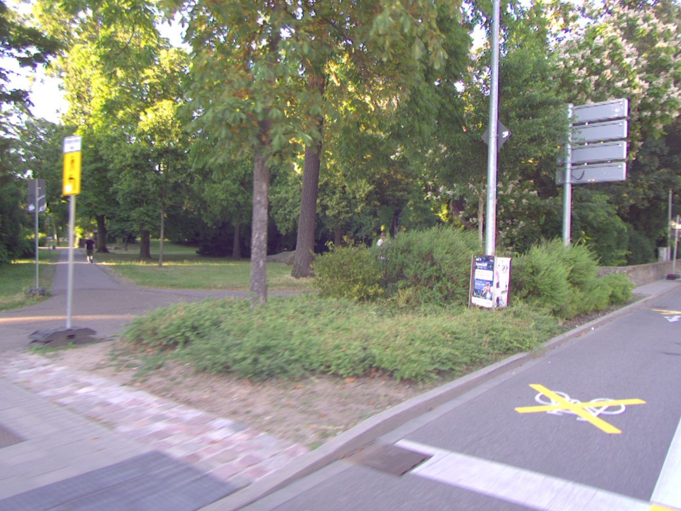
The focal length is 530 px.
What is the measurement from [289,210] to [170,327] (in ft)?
88.1

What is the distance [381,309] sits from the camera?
9562 millimetres

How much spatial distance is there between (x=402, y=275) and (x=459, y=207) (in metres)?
14.3

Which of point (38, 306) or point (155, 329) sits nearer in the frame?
point (155, 329)

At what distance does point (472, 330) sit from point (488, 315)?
2.85ft

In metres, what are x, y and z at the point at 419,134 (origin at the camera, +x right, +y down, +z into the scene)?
(1.58, -2.38, 11.01)

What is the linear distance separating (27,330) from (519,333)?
7.62 meters

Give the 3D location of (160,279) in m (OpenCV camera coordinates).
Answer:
(-6.70, 0.87, 19.25)

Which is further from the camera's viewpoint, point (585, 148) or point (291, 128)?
point (585, 148)

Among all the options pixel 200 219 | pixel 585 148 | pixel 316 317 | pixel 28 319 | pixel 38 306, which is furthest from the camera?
pixel 200 219

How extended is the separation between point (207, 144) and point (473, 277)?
27.6 feet

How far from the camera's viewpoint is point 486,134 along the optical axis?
32.0ft

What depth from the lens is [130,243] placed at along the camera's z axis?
242 ft

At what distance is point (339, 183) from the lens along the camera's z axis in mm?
31321

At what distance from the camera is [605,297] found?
42.0ft

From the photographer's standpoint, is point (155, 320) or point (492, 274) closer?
point (155, 320)

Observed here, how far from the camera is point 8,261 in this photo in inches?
978

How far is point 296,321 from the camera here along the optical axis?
277 inches

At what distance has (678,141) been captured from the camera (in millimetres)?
26513

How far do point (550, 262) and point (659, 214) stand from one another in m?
25.6

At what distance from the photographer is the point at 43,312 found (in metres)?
10.0

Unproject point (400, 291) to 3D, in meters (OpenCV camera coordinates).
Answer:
(1.13, 0.66, 10.33)

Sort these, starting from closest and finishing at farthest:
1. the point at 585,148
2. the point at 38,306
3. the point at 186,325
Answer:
1. the point at 186,325
2. the point at 38,306
3. the point at 585,148
